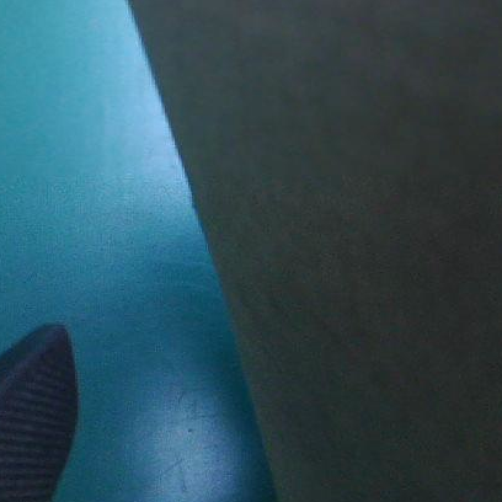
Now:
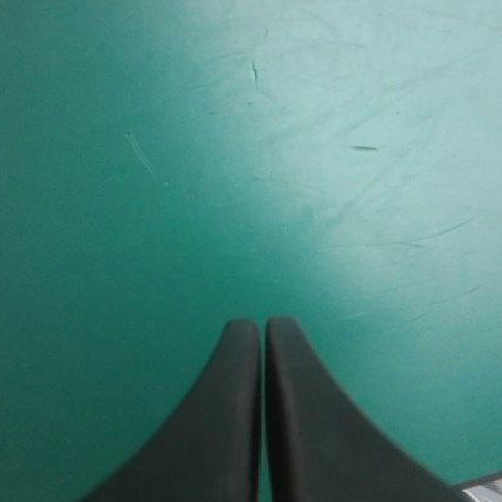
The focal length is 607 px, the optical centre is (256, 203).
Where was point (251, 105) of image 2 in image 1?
out of view
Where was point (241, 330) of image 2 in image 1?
on the gripper
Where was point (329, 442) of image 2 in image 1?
on the gripper
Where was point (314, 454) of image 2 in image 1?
on the gripper
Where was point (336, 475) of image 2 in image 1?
on the gripper
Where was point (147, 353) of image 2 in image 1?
out of view
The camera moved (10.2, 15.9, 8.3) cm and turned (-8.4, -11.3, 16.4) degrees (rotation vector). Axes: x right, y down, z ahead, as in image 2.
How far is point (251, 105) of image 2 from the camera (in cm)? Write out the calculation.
In image 1: out of view, so can't triangulate
Depth ≈ 22.8 cm
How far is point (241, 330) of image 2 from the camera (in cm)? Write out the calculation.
In image 1: it moves with the camera, so can't triangulate
Depth ≈ 11.0 cm
